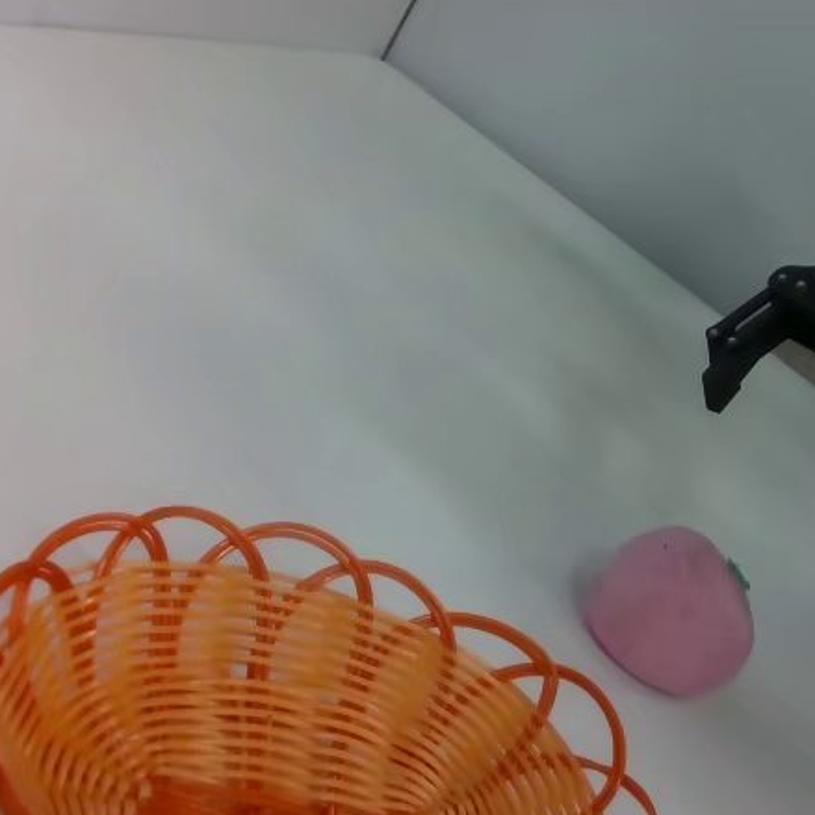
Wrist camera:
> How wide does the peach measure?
Approximately 57 mm.
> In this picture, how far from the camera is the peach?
Approximately 400 mm.
